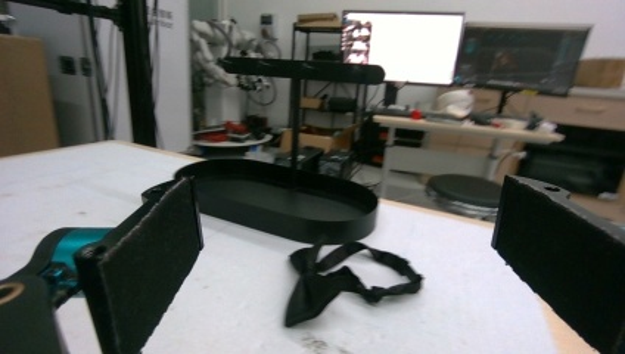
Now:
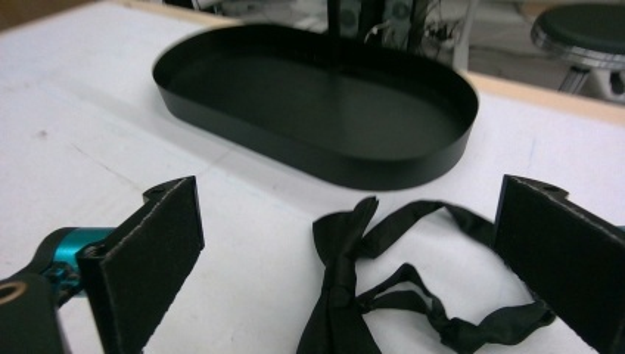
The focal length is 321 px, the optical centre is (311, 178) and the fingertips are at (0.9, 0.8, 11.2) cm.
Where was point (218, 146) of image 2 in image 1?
[219, 223]
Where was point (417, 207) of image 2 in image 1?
[349, 248]
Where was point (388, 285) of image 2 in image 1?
[336, 275]
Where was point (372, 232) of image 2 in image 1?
[323, 260]
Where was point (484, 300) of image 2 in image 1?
[388, 285]
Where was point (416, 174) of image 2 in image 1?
[347, 235]
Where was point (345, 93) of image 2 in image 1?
[300, 200]
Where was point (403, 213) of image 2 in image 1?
[341, 250]
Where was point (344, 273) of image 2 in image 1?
[311, 268]
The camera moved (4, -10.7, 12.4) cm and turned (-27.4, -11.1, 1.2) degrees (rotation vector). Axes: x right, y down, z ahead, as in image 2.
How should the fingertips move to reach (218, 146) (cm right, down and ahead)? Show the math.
Match in image 1: (219, 223)
Lens distortion: small
Without the rotation = (219, 223) rotated by (27.4, 11.1, -1.2) degrees = (281, 67)
Parallax in y = 67 − 146 = -79 px
Pixels from centre = 67 − 178 = -111 px
Depth = (focal length × move down − pixels from centre × move ahead) ÷ parallax = (321 × (-10.7) − (-111) × 12.4) ÷ (-79) = (-3434.7 − (-1376.4)) ÷ (-79) = -2058.3 ÷ (-79) = 26.1 cm
Right of the camera = (x − centre x) × depth ÷ focal length = (218 − 311) × 26.1 ÷ 321 = -7.6 cm
Down from the camera = (y − centre y) × depth ÷ focal length = (146 − 178) × 26.1 ÷ 321 = -2.6 cm
Offset = (right, down, depth) − fingertips = (-7.6, -2.6, 26.1) − (0.9, 0.8, 11.2) = (-8.5, -3.4, 14.9) cm
Between the fingers? no
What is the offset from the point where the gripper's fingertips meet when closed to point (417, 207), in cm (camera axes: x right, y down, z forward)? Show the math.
Match in image 1: (349, 248)
Lens distortion: small
Without the rotation = (349, 248) rotated by (27.4, 11.1, -1.2) degrees = (416, 89)
Parallax in y = 89 − 207 = -118 px
Pixels from centre = 89 − 178 = -89 px
Depth = (focal length × move down − pixels from centre × move ahead) ÷ parallax = (321 × (-10.7) − (-89) × 12.4) ÷ (-118) = (-3434.7 − (-1103.6)) ÷ (-118) = -2331.1 ÷ (-118) = 19.8 cm
Right of the camera = (x − centre x) × depth ÷ focal length = (417 − 311) × 19.8 ÷ 321 = 6.5 cm
Down from the camera = (y − centre y) × depth ÷ focal length = (207 − 178) × 19.8 ÷ 321 = 1.8 cm
Offset = (right, down, depth) − fingertips = (6.5, 1.8, 19.8) − (0.9, 0.8, 11.2) = (5.6, 1.0, 8.6) cm
Between the fingers? no
